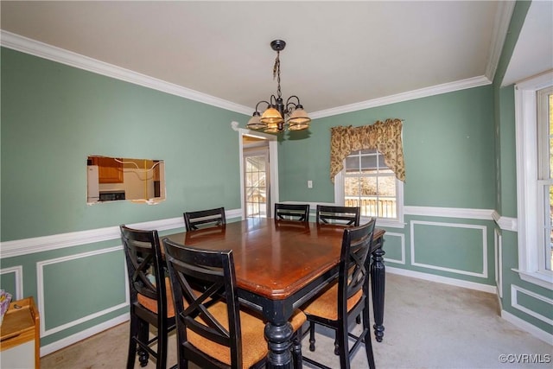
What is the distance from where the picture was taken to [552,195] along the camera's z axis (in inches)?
81.1

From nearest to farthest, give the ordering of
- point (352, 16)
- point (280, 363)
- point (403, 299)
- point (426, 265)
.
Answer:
1. point (280, 363)
2. point (352, 16)
3. point (403, 299)
4. point (426, 265)

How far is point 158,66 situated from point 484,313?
388cm

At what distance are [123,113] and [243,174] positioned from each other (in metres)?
1.74

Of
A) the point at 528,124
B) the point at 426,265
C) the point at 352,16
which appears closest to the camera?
the point at 352,16

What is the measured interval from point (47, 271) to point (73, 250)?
8.5 inches

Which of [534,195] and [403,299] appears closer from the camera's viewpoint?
[534,195]

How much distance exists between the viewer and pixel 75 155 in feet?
7.21

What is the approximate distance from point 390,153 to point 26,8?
3.65m

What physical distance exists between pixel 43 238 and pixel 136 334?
3.64ft

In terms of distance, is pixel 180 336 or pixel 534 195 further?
pixel 534 195

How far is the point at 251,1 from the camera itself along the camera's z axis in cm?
158

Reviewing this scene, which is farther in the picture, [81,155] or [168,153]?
[168,153]

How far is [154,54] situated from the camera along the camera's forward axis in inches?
86.7

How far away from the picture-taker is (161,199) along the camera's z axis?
2863 mm

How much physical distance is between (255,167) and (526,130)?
4180 mm

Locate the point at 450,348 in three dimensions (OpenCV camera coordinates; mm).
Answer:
(1321, 1246, 1944)

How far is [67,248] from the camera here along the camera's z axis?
2137 mm

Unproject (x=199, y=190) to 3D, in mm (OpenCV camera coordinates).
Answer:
(-972, 76, 3221)

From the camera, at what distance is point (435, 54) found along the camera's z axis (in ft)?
7.48

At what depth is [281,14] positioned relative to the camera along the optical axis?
1697 millimetres

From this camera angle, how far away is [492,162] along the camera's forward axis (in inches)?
111

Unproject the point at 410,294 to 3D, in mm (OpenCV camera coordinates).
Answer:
(1500, 1225, 2861)
